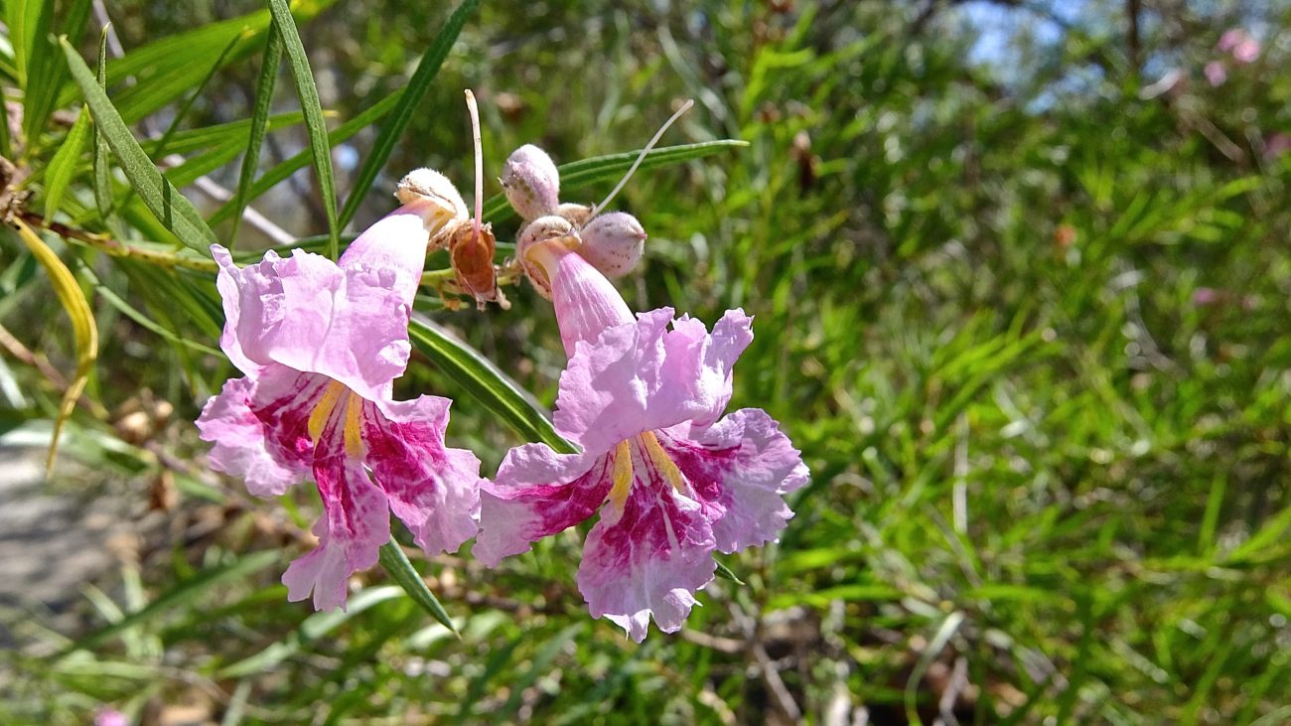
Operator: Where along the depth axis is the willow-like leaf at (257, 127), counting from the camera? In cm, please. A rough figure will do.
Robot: 12 cm
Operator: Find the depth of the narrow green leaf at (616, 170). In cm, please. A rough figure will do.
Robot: 13 cm
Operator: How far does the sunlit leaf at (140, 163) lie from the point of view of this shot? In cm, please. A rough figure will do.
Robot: 10 cm
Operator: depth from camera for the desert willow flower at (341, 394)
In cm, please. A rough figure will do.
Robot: 12 cm
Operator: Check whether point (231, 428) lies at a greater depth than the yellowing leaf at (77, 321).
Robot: no
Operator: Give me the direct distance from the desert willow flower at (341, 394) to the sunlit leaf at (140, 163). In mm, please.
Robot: 30 mm
